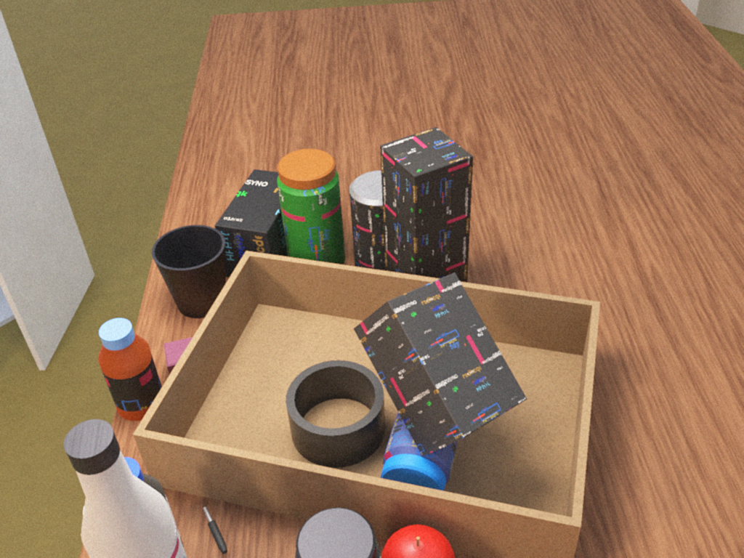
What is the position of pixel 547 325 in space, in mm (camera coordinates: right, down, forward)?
(181, 48, 822)

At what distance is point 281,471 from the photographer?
665 mm

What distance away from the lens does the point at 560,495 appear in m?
0.71

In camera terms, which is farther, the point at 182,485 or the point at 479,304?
the point at 479,304

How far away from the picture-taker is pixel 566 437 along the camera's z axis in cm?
75.7

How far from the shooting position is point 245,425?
0.79m

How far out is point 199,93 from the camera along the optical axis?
4.349 feet

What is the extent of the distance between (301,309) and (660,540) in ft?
1.45

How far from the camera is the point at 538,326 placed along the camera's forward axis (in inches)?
32.54

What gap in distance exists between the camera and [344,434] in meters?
0.71

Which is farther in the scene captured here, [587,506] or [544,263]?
[544,263]

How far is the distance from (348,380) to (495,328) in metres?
0.17

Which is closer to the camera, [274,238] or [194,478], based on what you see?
[194,478]

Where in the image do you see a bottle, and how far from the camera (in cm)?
(128, 369), 75.2 cm

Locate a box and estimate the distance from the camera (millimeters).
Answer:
(439, 363), 644 millimeters

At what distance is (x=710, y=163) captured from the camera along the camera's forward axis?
1.10 metres

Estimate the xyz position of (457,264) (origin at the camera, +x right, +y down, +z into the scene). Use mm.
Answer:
(93, -16, 866)

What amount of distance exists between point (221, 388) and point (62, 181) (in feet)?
6.50

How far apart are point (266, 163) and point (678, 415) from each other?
0.66m
